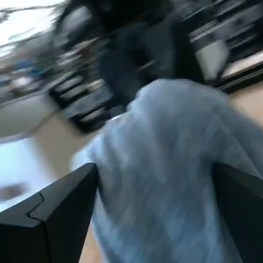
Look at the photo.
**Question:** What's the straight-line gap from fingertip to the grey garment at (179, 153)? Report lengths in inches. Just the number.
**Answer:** 0.6

